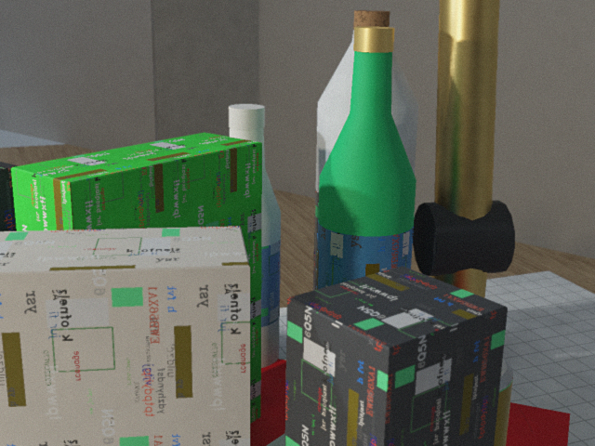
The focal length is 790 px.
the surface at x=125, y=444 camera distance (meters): 0.377
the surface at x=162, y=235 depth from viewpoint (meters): 0.399
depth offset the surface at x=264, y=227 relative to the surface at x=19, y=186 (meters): 0.200
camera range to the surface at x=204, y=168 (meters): 0.521
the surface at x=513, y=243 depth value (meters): 0.697
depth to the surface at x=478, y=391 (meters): 0.365
